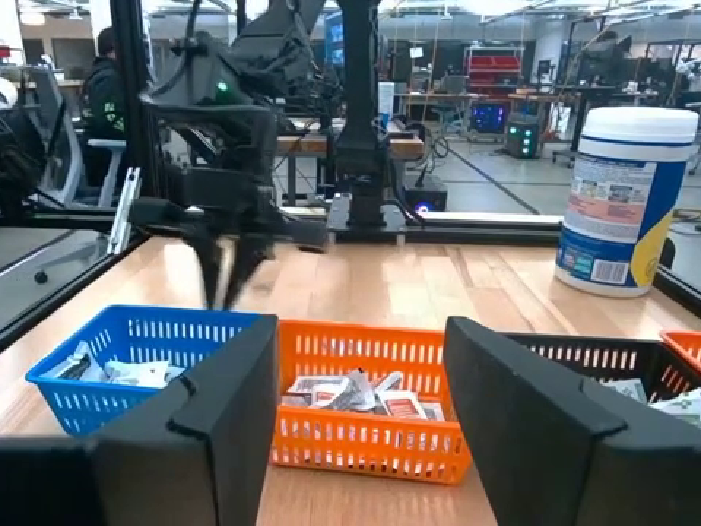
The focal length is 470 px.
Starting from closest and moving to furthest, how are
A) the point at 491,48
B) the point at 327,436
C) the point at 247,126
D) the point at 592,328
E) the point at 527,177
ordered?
1. the point at 327,436
2. the point at 247,126
3. the point at 592,328
4. the point at 527,177
5. the point at 491,48

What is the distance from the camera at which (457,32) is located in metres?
4.172

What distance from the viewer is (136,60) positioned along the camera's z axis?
0.676m

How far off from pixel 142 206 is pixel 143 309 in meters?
0.093

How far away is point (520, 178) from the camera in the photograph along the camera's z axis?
11.049 ft

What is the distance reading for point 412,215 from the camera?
0.779 meters

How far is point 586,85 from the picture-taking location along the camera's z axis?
3.764 metres

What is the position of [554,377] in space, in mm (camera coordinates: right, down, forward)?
(31, 18, 76)

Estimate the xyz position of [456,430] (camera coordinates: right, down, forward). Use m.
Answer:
(0.064, 0.103, 0.297)

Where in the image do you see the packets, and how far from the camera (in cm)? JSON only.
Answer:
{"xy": [345, 393], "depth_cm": 33.4}

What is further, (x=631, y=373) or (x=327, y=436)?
(x=631, y=373)

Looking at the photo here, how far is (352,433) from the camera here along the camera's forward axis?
30.3 centimetres

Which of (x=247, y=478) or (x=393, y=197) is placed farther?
(x=393, y=197)

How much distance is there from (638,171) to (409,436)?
1.312ft

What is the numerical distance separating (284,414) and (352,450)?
5.1 centimetres

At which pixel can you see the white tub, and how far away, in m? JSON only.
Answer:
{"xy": [628, 197], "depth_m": 0.535}

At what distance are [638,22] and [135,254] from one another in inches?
189.10

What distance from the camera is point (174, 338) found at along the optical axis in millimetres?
401

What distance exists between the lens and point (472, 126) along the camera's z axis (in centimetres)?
409.0
